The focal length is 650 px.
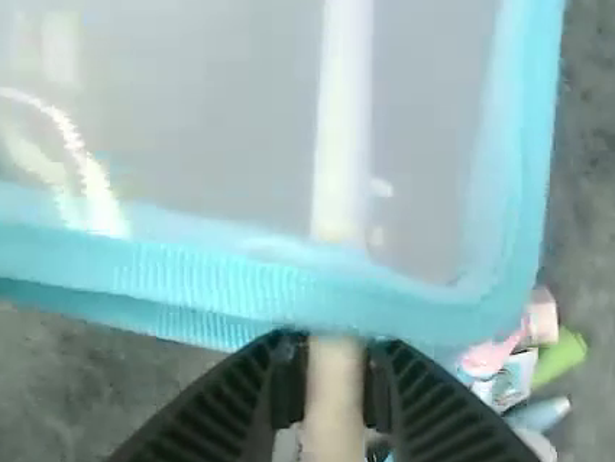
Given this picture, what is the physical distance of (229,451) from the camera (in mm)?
98

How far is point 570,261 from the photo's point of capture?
231mm

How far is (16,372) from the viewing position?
0.851 ft

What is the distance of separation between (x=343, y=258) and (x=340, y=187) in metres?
0.02

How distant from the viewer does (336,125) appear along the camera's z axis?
6.44 inches

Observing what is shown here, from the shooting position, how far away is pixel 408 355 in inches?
4.92

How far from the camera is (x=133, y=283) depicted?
0.487ft

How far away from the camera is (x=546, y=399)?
24.0 cm

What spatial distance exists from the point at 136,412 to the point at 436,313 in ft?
0.52

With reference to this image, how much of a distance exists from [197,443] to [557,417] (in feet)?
0.59

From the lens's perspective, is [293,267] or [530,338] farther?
[530,338]

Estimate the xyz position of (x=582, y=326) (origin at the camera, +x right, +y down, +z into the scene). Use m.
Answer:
(0.102, 0.036, 0.234)

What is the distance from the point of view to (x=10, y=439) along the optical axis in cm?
26.5

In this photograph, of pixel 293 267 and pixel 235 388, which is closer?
pixel 235 388

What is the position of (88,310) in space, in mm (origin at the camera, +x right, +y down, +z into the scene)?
(-54, 20, 171)

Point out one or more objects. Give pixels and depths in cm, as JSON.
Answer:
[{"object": "white pen", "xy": [345, 70], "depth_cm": 16.8}]

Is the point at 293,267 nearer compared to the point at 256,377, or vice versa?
the point at 256,377

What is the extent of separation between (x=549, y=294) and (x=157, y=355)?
0.15 metres
